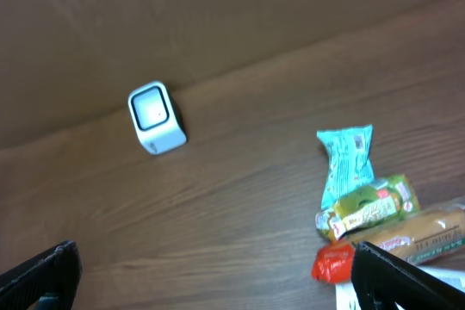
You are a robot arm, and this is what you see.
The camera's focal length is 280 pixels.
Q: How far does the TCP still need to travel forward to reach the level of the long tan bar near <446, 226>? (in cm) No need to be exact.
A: 20 cm.
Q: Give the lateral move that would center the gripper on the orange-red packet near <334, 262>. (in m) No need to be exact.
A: Right 0.15 m.
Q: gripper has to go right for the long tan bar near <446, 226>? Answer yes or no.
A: Yes.
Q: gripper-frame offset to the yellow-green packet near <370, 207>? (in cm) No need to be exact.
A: Right 21 cm; down 15 cm; forward 25 cm.
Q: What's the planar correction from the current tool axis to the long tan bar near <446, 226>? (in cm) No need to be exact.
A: Right 28 cm; down 15 cm.
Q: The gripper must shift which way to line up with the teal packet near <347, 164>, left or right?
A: Right.
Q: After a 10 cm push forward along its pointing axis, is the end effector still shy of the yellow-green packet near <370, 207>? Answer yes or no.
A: Yes.
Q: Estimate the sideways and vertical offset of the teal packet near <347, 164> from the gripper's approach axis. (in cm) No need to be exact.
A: Right 21 cm; down 13 cm.
